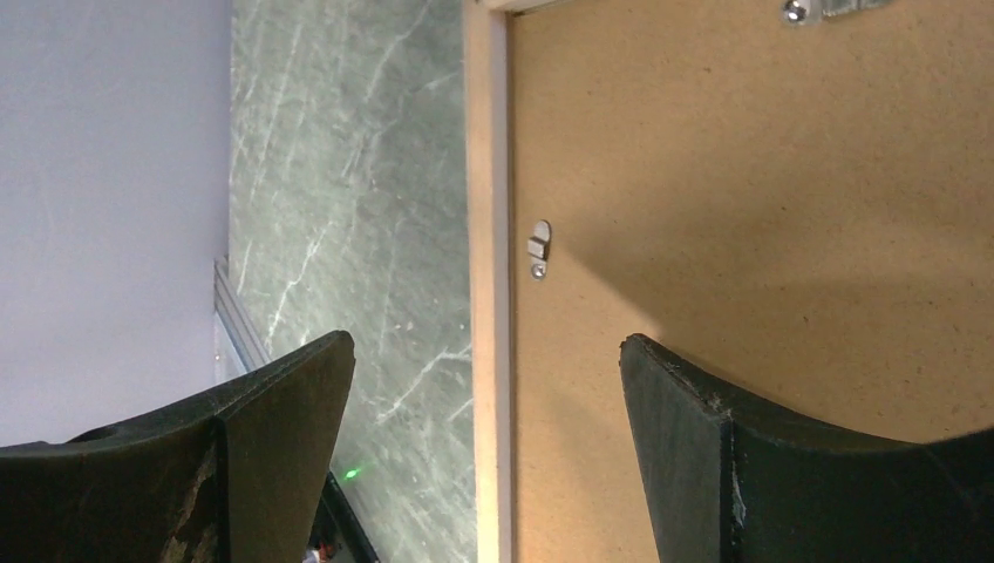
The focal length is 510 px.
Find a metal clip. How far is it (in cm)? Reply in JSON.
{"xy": [539, 239], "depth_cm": 18.5}
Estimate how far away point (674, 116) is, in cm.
14.1
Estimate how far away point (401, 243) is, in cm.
27.8
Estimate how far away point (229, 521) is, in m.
0.08
